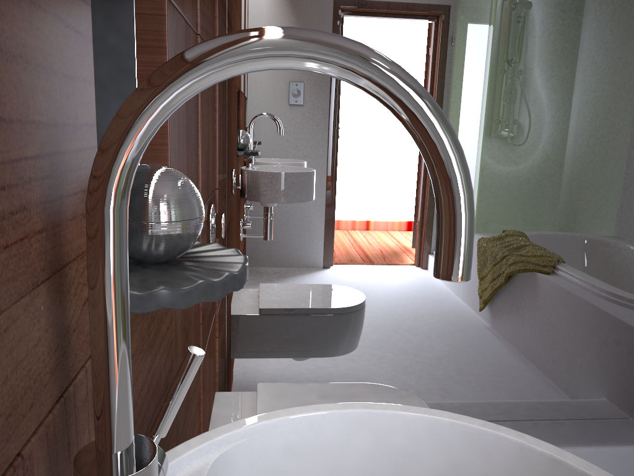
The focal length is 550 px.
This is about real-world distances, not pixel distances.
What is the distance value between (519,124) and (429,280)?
559 mm

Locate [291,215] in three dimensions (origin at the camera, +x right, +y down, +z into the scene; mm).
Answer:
(-77, -68, 1693)

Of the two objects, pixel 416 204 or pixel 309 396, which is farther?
pixel 416 204

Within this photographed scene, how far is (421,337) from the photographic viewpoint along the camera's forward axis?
5.97 ft

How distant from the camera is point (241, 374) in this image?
1.78 m

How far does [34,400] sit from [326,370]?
156 cm

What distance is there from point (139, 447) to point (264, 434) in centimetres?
20

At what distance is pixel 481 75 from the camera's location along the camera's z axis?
166 cm

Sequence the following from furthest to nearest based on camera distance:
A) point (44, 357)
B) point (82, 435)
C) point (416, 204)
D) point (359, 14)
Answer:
point (416, 204)
point (359, 14)
point (82, 435)
point (44, 357)

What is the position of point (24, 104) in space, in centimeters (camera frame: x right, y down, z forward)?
(-15, -7, 28)

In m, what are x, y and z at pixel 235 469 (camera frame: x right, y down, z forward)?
(-0.07, 0.20, 0.47)

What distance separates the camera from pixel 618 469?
5.94ft

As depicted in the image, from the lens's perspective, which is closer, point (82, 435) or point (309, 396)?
point (82, 435)

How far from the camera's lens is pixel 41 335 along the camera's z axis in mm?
305

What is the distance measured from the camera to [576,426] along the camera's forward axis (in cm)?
191

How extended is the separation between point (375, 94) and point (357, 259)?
4.91 feet

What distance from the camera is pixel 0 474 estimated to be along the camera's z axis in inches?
10.2

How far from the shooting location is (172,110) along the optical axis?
0.25 metres

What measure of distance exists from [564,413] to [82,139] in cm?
199

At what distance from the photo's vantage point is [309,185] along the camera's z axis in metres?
1.68

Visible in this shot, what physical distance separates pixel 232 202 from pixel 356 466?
48.4 inches

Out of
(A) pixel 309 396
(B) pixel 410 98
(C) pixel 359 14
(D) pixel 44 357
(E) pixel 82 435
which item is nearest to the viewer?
(B) pixel 410 98

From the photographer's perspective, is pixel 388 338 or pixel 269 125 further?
pixel 388 338
